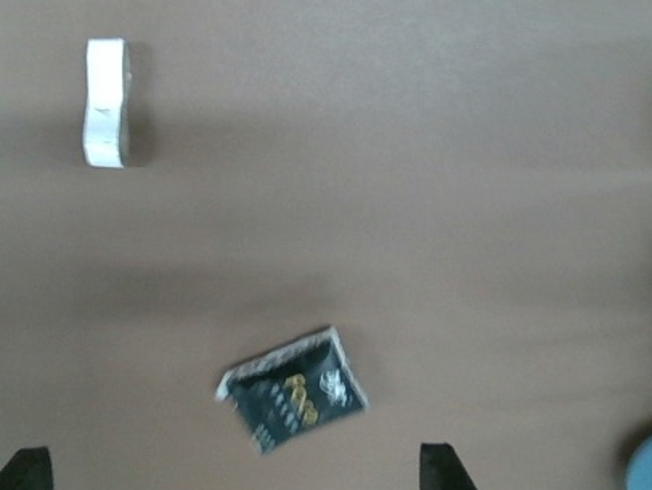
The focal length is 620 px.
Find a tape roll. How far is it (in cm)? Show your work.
Location: (105, 132)
Edge pixels: (105, 166), (108, 39)
Size in pixels = √((108 - 105)² + (166 - 39)²) = 127 px
True size ≈ 7.1 cm
Depth = focal length · true size / size in pixels = 620 · 7.1 / 127 = 34.7 cm
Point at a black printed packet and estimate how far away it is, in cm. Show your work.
Location: (297, 387)
Edge pixels: (241, 413), (348, 365)
Size in pixels = √((348 - 241)² + (413 - 365)²) = 117 px
True size ≈ 7.1 cm
Depth = focal length · true size / size in pixels = 620 · 7.1 / 117 = 37.6 cm
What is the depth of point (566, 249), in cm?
37.3
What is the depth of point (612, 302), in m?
0.380
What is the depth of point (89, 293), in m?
0.387
